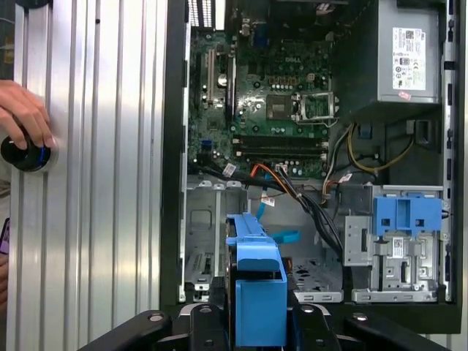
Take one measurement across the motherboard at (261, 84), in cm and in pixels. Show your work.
Physical size: about 21.6 cm
Edges: (260, 162), (263, 28)
Size in pixels = sqrt((263 - 260)^2 + (162 - 28)^2) = 134 px
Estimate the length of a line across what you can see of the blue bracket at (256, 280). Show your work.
Physical size: about 2.1 cm
Edges: (235, 282), (286, 278)
Size in pixels = sqrt((286 - 235)^2 + (282 - 278)^2) = 51 px
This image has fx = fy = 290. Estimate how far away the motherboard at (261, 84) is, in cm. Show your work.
Depth = focal length * physical size / size in pixels = 290 * 21.6 / 134 = 46.7 cm
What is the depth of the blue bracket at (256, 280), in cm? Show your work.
Depth = focal length * physical size / size in pixels = 290 * 2.1 / 51 = 11.9 cm
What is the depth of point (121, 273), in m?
0.493
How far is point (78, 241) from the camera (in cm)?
49.3
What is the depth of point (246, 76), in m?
0.491
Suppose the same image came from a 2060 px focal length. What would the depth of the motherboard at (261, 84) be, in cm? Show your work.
Depth = focal length * physical size / size in pixels = 2060 * 21.6 / 134 = 332.1 cm
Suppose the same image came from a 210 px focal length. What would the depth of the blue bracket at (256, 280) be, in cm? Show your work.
Depth = focal length * physical size / size in pixels = 210 * 2.1 / 51 = 8.6 cm
